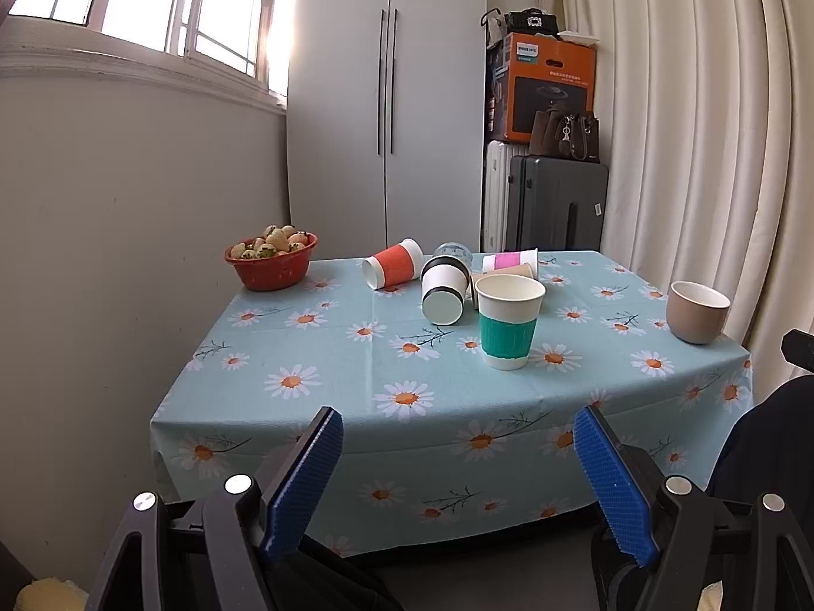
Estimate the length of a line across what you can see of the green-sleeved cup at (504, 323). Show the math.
Physical span: about 10.9 cm
Opposite edges: (498, 368), (511, 274)
Apparent span = sqrt((511 - 498)^2 + (368 - 274)^2) = 95 px
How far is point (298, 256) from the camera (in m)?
0.587
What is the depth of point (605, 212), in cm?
148.1
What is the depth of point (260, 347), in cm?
42.7
